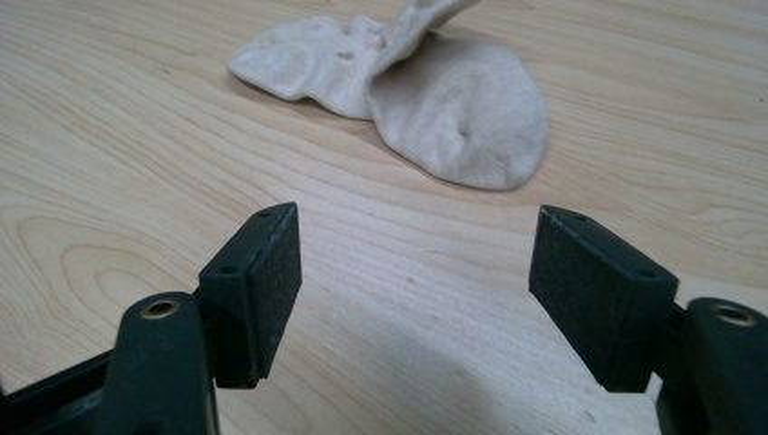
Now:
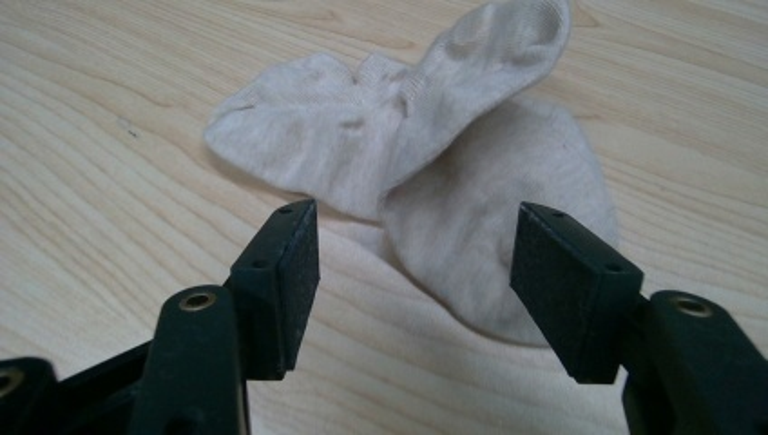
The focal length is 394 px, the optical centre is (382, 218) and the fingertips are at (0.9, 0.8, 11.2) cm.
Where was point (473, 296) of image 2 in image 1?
[439, 155]
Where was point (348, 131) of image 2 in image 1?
[341, 60]
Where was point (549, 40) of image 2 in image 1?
out of view
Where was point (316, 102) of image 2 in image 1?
[316, 43]
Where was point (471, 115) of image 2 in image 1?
[423, 23]
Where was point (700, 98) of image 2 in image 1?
[610, 49]
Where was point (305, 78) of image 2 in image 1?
[308, 29]
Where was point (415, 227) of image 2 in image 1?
[394, 117]
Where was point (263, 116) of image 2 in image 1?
[275, 50]
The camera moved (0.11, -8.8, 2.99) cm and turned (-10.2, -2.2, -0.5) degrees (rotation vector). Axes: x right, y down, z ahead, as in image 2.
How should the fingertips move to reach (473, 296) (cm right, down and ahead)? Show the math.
In image 1: (439, 155)
Lens distortion: small
Without the rotation = (439, 155) rotated by (10.2, 2.2, 0.5) degrees = (458, 80)
Shift in y = 80 - 296 = -216 px
Pixels from centre = 80 - 218 = -138 px
Depth = (focal length * move down - pixels from centre * move ahead) / shift = (394 * (-8.8) - (-138) * 2.99) / (-216) = (-3467.2 - (-412.62)) / (-216) = -3054.58 / (-216) = 14.1 cm
Right of the camera = (x - centre x) * depth / focal length = (473 - 382) * 14.1 / 394 = 3.3 cm
Down from the camera = (y - centre y) * depth / focal length = (296 - 218) * 14.1 / 394 = 2.8 cm
Offset = (right, down, depth) - fingertips = (3.3, 2.8, 14.1) - (0.9, 0.8, 11.2) = (2.4, 2.0, 2.9) cm
If I closed now, would that point be between the fingertips? no
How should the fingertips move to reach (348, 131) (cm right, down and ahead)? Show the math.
In image 1: (341, 60)
Lens distortion: small
Without the rotation = (341, 60) rotated by (10.2, 2.2, 0.5) degrees = (355, -28)
Shift in y = -28 - 131 = -159 px
Pixels from centre = -28 - 218 = -246 px
Depth = (focal length * move down - pixels from centre * move ahead) / shift = (394 * (-8.8) - (-246) * 2.99) / (-159) = (-3467.2 - (-735.54)) / (-159) = -2731.66 / (-159) = 17.2 cm
Right of the camera = (x - centre x) * depth / focal length = (348 - 382) * 17.2 / 394 = -1.5 cm
Down from the camera = (y - centre y) * depth / focal length = (131 - 218) * 17.2 / 394 = -3.8 cm
Offset = (right, down, depth) - fingertips = (-1.5, -3.8, 17.2) - (0.9, 0.8, 11.2) = (-2.4, -4.6, 6.0) cm
If I closed now, would that point be between the fingertips? no
